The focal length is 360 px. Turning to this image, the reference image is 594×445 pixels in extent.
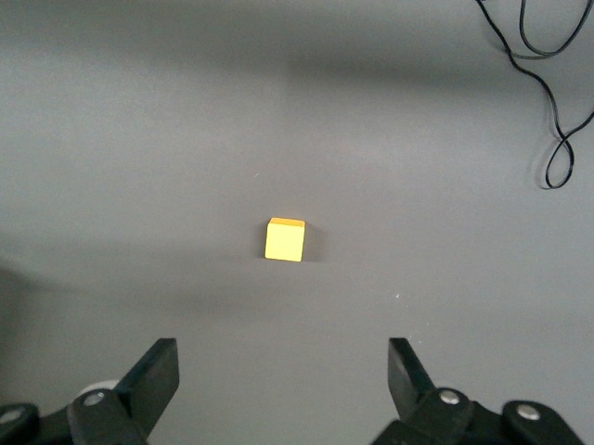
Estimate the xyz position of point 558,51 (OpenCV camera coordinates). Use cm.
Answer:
(36.4, -24.3, 50.0)

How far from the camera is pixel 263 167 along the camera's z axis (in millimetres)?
531

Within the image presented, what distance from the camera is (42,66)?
50.8 cm

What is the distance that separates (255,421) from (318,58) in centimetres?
58.6

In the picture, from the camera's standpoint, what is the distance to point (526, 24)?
1.633ft

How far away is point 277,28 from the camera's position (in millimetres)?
498

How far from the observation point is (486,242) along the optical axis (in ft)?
1.802

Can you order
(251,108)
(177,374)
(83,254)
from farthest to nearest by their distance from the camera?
(83,254) > (251,108) > (177,374)

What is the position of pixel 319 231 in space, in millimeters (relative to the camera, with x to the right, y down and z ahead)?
(31, 11, 547)

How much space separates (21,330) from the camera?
0.578 meters

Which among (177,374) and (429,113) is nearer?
(177,374)

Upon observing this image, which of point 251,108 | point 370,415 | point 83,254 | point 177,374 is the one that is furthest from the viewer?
point 370,415

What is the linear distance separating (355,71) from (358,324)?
0.384 metres

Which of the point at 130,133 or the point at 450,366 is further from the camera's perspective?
the point at 450,366

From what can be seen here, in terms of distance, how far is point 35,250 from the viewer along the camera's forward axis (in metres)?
0.555

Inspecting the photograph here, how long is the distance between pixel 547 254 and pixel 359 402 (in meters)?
0.382

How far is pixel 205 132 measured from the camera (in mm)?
523

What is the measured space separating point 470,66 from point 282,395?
585mm

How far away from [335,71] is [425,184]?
0.211 m

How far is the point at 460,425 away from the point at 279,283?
476mm

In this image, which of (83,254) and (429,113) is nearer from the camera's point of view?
(429,113)

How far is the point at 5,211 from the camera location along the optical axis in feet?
1.786

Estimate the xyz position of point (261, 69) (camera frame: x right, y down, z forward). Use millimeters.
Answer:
(-54, -219, 508)
